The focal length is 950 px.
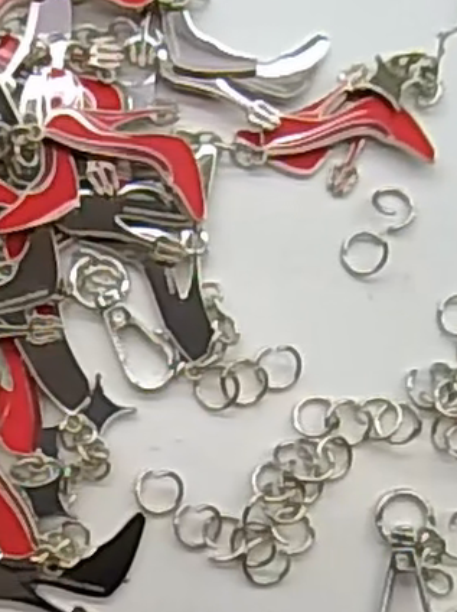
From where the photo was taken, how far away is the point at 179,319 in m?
0.250

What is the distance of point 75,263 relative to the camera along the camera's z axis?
25.3 cm

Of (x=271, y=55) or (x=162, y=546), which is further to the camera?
(x=271, y=55)

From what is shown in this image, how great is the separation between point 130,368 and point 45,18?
0.320 feet

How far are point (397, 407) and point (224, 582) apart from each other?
6.5 centimetres

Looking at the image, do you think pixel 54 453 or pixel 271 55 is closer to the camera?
pixel 54 453

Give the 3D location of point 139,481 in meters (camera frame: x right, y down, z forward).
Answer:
(-0.023, 0.045, 0.242)

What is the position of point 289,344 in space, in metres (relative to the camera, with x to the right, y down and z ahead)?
(0.016, 0.010, 0.256)

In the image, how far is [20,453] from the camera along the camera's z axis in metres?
0.237

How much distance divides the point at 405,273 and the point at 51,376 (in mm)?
100

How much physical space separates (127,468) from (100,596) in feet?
0.110

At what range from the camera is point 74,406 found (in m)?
0.242

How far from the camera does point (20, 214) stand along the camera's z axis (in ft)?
0.811

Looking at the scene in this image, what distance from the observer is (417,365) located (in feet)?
0.851

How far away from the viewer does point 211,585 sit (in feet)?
0.786

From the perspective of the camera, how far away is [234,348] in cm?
25.3

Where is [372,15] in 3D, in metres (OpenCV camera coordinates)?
(0.040, -0.081, 0.281)

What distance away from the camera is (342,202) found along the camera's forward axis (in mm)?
269

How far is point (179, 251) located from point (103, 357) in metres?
0.035

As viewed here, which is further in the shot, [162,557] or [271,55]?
[271,55]

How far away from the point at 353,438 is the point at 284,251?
54 mm
